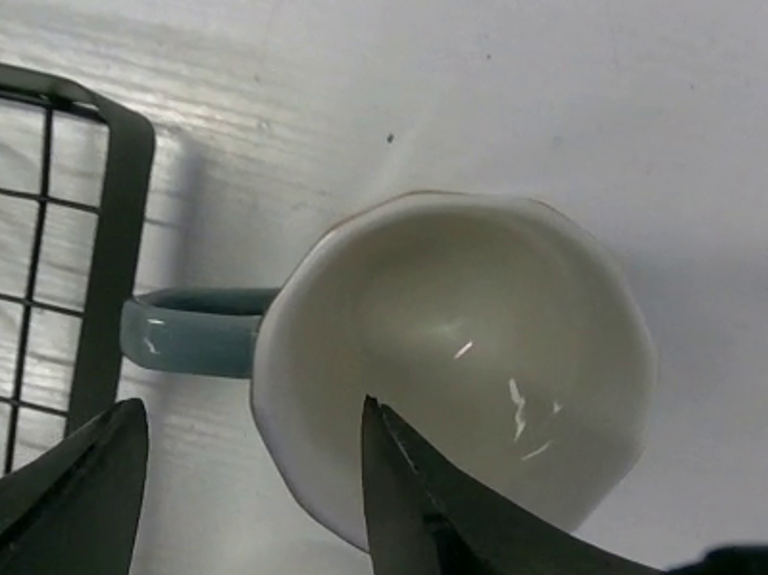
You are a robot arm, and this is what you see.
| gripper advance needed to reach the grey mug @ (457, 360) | 33 millimetres |
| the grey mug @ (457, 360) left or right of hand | right |
